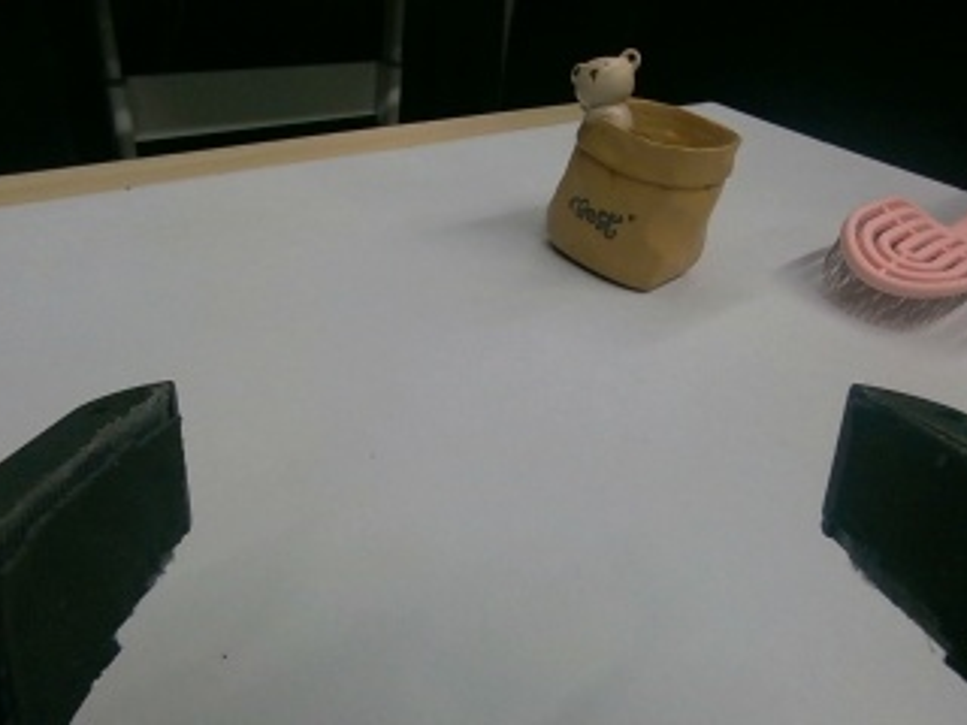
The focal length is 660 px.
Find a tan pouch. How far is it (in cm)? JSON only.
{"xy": [633, 203], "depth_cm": 31.9}
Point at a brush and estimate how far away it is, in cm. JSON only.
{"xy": [908, 264], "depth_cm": 34.3}
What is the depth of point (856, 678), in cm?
18.4
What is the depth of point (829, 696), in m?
0.179
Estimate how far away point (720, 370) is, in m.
0.298
